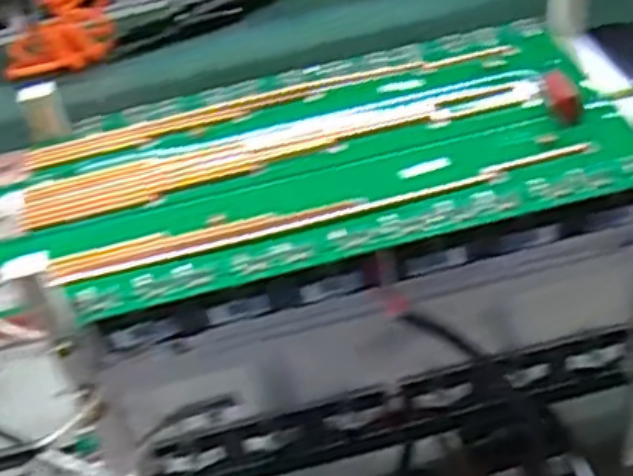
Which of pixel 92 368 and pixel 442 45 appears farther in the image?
pixel 442 45

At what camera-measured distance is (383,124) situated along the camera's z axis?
386 millimetres

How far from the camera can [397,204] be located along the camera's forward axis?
0.35 meters

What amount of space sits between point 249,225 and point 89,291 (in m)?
0.07

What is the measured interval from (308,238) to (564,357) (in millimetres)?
163

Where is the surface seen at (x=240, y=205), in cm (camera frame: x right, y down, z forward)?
(-3.2, -1.4, 35.6)

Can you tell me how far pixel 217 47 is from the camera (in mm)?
947

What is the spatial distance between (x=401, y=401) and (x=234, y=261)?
0.14 meters

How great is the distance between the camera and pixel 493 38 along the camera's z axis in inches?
17.00

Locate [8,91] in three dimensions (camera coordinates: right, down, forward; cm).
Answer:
(-35.2, -16.8, 95.6)

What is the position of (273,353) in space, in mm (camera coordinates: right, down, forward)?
(-24, 64, 465)

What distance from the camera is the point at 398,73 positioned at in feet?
1.38

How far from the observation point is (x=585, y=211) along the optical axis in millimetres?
358

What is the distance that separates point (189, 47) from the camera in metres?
0.96

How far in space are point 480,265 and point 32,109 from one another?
0.23 m

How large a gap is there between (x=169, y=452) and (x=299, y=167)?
0.15 meters

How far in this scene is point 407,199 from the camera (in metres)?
0.35

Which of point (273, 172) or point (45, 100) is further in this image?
point (45, 100)

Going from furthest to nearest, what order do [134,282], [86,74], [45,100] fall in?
[86,74]
[45,100]
[134,282]

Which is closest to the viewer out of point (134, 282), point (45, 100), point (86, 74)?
point (134, 282)

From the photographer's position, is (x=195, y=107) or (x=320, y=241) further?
(x=195, y=107)

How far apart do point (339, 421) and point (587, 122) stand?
18.1 cm

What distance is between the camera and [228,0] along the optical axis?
996 millimetres
